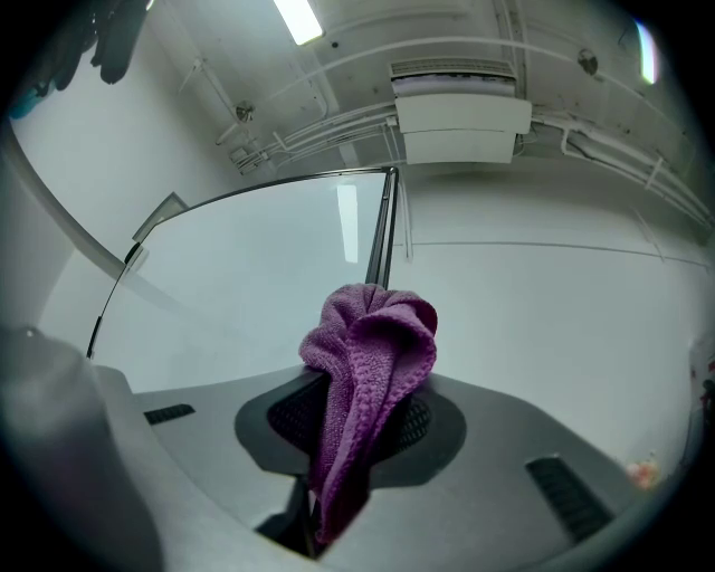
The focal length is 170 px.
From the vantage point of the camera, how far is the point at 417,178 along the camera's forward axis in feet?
4.555

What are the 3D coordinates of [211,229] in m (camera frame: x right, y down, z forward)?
(-0.310, -0.112, 0.298)

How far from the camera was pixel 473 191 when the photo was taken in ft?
3.561

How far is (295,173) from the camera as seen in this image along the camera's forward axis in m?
1.755

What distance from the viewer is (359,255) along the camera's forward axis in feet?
0.581

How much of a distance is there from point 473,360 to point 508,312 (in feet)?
0.968

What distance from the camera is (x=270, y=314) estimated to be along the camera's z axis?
163 mm

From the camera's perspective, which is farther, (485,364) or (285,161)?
(285,161)

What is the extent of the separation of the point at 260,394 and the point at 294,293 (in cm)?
12.1

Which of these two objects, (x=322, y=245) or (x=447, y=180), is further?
(x=447, y=180)

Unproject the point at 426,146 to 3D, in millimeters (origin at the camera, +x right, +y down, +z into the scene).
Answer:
(546, -1008, 1021)

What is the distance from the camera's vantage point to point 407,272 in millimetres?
924

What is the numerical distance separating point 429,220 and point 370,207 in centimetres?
103.3

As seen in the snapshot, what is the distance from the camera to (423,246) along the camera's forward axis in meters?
0.975

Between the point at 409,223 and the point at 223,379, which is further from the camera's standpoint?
the point at 409,223

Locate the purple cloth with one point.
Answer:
[369, 370]

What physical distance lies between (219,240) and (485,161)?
1657 mm

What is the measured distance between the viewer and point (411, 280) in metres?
0.887
